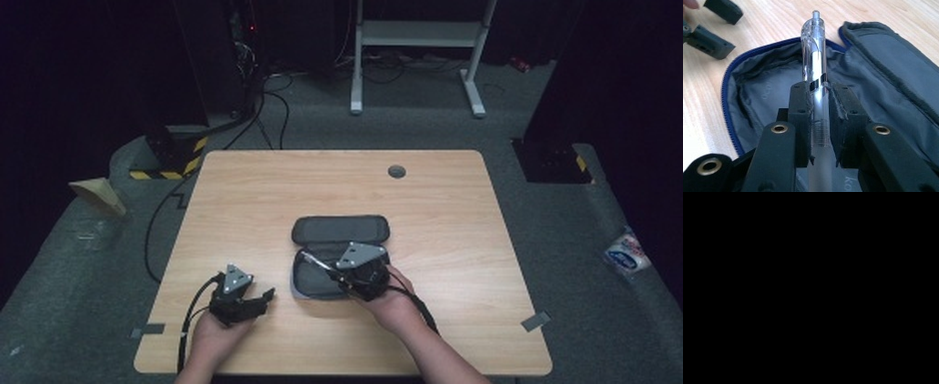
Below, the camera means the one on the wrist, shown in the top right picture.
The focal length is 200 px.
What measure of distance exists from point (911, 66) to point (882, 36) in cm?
5.0

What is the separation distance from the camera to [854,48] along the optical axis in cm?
19.7

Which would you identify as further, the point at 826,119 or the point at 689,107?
the point at 689,107

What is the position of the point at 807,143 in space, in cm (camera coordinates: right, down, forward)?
(-0.2, 1.9, 8.0)

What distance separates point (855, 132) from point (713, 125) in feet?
0.455

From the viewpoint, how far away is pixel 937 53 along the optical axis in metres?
0.260

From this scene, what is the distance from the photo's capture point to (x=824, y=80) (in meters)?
0.112

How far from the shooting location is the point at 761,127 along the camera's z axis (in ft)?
0.540

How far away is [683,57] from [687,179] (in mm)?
196

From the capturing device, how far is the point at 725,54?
203 millimetres

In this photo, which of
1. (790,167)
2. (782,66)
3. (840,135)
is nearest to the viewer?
(790,167)

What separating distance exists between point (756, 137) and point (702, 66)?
0.343 feet

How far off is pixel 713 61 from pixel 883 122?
0.183 meters

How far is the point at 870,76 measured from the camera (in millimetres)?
185

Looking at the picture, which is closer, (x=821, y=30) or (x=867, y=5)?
(x=821, y=30)

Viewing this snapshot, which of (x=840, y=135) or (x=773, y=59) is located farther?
(x=773, y=59)

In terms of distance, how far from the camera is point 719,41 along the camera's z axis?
18.8 cm

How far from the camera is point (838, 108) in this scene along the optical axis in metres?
0.087

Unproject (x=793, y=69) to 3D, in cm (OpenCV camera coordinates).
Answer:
(-1.8, -2.8, 20.6)

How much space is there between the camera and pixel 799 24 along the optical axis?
259 mm

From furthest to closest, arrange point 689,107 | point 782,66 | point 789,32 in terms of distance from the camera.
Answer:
1. point 789,32
2. point 782,66
3. point 689,107

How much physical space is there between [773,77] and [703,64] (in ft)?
0.260

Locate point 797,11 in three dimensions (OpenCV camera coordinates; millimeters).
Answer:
(-19, -118, 272)
